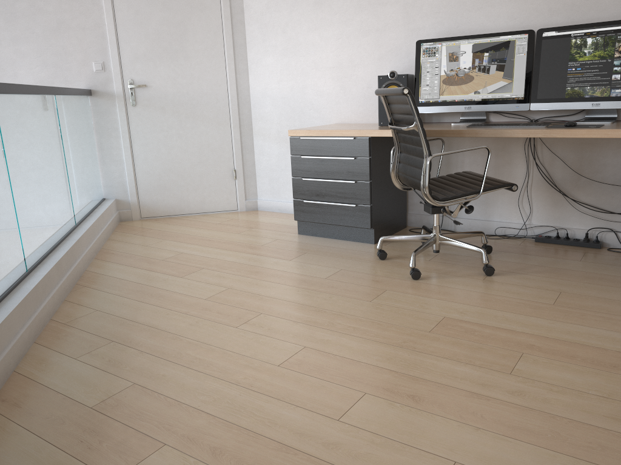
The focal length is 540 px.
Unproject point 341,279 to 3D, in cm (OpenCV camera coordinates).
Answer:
(17, 25, 292)

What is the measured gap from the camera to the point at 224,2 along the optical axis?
4330mm

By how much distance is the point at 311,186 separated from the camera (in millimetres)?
3674

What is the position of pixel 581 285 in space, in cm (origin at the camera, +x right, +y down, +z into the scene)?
(134, 26, 266)

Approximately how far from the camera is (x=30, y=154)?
2.81 meters

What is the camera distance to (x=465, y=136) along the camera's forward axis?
2995 millimetres

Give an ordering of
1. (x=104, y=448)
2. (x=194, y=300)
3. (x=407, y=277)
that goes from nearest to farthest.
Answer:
(x=104, y=448), (x=194, y=300), (x=407, y=277)

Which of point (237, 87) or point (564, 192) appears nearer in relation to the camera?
point (564, 192)

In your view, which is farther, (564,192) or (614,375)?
(564,192)

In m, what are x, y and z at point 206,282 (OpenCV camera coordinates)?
(-0.57, 0.28, 2.97)

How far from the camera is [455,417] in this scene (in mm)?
1652

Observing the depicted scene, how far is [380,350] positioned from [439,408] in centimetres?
43

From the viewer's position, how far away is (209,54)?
4.41 m

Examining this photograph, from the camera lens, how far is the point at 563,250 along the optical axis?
322 centimetres

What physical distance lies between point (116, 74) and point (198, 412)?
11.1 ft

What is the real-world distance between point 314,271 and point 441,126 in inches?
47.8

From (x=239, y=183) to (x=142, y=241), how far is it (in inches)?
44.0

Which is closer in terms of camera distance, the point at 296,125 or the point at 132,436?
the point at 132,436

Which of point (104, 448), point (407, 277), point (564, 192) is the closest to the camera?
point (104, 448)

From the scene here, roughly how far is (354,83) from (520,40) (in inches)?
47.7

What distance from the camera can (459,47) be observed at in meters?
3.34

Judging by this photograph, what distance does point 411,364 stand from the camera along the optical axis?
6.49 feet

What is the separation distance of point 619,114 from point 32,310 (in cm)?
323
